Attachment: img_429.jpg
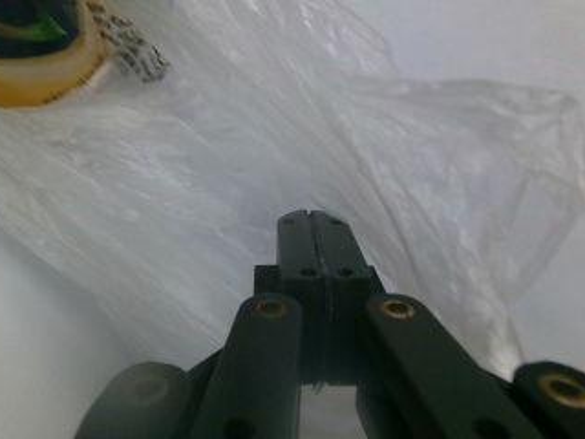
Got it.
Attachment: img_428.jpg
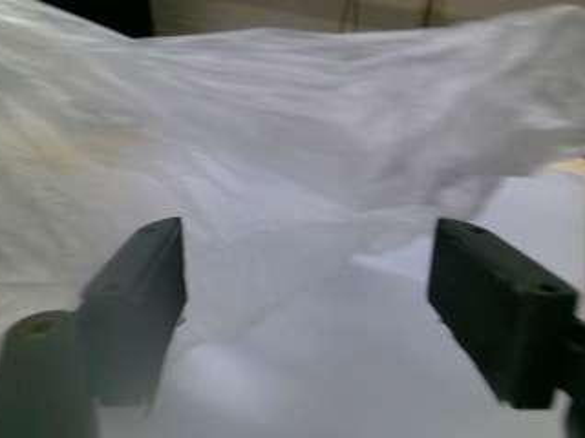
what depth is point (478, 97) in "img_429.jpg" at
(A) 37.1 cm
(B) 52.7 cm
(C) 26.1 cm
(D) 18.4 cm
D
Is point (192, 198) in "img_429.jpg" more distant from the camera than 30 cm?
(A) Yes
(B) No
B
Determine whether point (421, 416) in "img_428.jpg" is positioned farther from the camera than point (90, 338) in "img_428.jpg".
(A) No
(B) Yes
B
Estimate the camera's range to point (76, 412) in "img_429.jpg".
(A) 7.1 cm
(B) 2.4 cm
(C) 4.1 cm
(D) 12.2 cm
D
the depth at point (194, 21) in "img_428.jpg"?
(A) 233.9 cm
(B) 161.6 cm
B
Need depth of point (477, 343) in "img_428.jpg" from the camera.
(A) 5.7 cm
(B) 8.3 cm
B
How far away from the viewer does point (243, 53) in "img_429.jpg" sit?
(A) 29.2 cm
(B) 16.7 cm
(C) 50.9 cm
B
